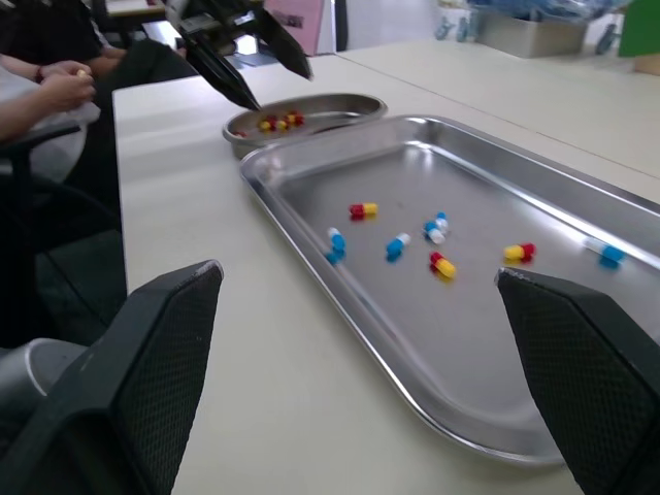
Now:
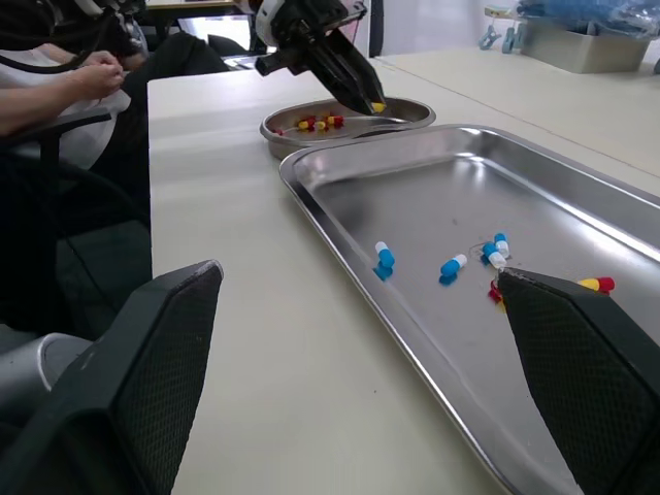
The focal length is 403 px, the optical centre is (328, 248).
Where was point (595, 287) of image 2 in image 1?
[520, 253]
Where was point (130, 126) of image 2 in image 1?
[102, 136]
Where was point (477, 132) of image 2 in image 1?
[423, 121]
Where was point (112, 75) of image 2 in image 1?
[83, 86]
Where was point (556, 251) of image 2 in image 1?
[490, 224]
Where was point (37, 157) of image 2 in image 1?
[9, 173]
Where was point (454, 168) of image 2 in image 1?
[405, 156]
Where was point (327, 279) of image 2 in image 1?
[285, 265]
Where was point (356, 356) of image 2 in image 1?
[309, 328]
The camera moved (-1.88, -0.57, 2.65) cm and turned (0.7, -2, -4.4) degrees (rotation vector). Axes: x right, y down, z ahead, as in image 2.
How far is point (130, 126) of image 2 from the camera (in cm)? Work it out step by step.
Same point in image 1: (102, 136)
Lens distortion: small
Corrected for the turn = (102, 136) rotated by (-0.7, 2, 4.4) degrees = (130, 127)
Shift in y = 127 - 126 = 1 px, too small to triangulate
Depth ≈ 93.7 cm
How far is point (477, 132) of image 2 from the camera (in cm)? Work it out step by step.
Same point in image 1: (423, 121)
Lens distortion: small
Corrected for the turn = (423, 121) rotated by (-0.7, 2, 4.4) degrees = (447, 133)
Shift in x = 447 - 477 = -30 px
Pixels from centre = 447 - 328 = 119 px
Depth = (focal length * move right - pixels from centre * move ahead) / shift = (403 * (-1.88) - 119 * 2.65) / (-30) = (-757.64 - 315.35) / (-30) = -1072.99 / (-30) = 35.8 cm
